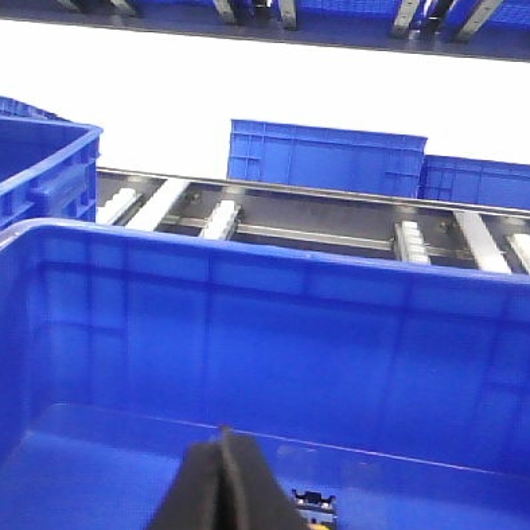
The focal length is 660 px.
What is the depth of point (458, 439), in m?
0.499
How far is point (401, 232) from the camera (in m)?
1.093
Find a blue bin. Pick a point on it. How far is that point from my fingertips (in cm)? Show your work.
Where the fingertips would meet: at (225, 489), depth ≈ 11.7 cm
Blue bin: at (276, 154), depth ≈ 146.1 cm
Ahead = object depth - fingertip depth = 146.1 - 11.7 = 134.4 cm
Right of the fingertips ≈ 14.6 cm
Down from the fingertips ≈ -37.0 cm
Distance = sqrt(ahead^2 + right^2 + down^2) = sqrt(134.4^2 + 14.6^2 + (-37.0)^2) = 140.2 cm
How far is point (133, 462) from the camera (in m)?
0.497
